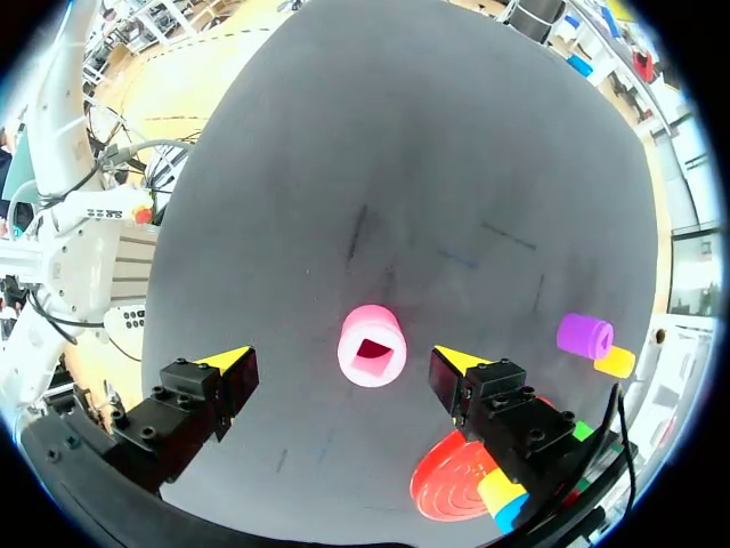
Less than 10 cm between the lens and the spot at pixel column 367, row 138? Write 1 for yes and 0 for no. 0
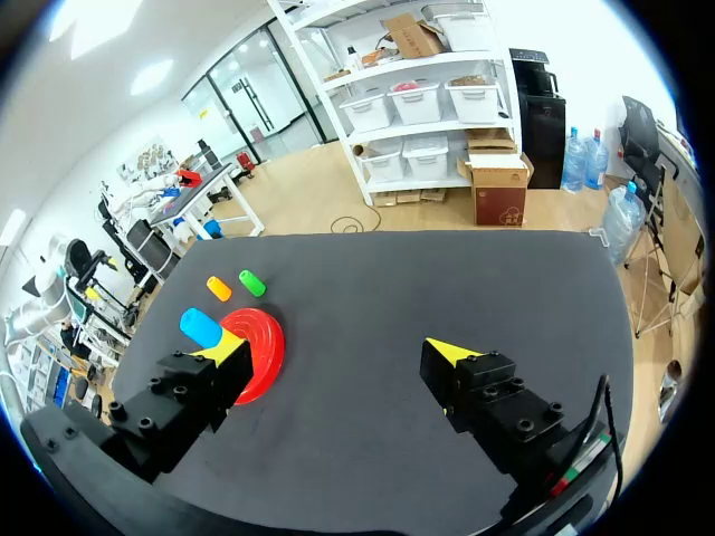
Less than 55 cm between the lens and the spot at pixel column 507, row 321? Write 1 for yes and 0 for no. 1
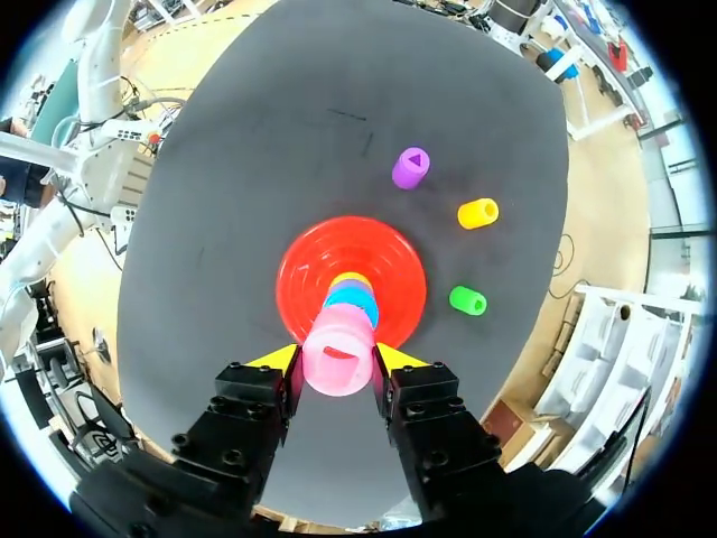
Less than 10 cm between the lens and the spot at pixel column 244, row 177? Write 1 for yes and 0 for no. 0
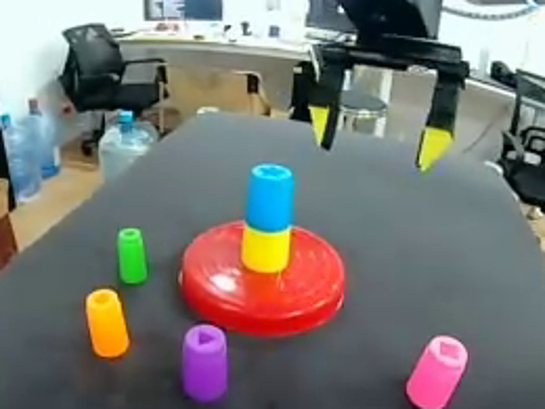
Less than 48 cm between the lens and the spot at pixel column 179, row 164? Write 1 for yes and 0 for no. 0
